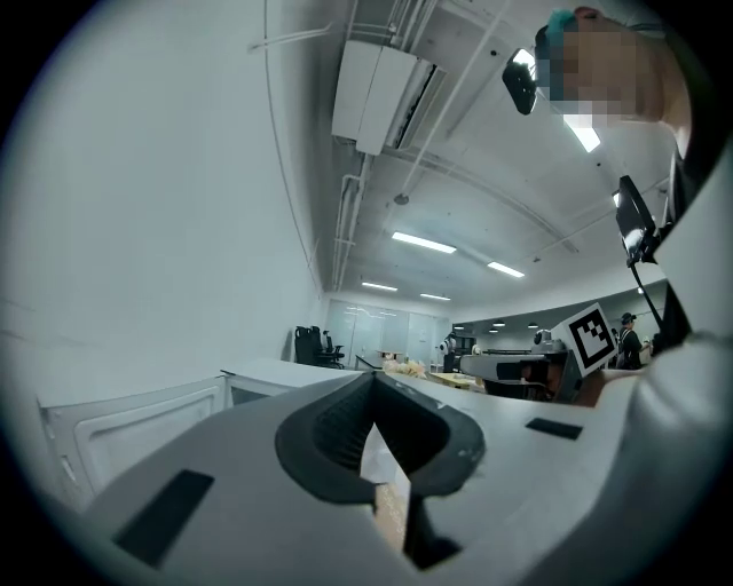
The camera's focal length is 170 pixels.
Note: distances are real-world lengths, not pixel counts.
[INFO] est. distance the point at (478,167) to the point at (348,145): 1.75 m
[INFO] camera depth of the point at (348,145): 1.45 m
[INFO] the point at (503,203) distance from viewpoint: 2.27 m
